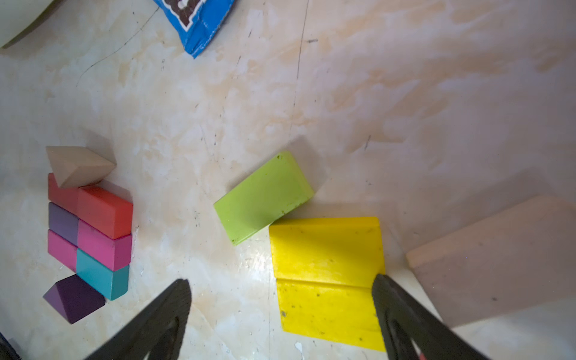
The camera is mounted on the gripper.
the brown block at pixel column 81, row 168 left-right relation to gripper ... left
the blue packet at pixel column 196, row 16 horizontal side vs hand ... left
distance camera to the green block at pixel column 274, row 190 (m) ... 0.119
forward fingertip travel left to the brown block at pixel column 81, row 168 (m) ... 0.093
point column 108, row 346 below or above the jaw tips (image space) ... below
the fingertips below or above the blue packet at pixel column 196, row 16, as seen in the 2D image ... below
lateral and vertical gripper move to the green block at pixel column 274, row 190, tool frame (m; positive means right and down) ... (-0.004, -0.026)
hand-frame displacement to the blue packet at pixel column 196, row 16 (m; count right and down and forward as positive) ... (-0.056, -0.114, 0.098)
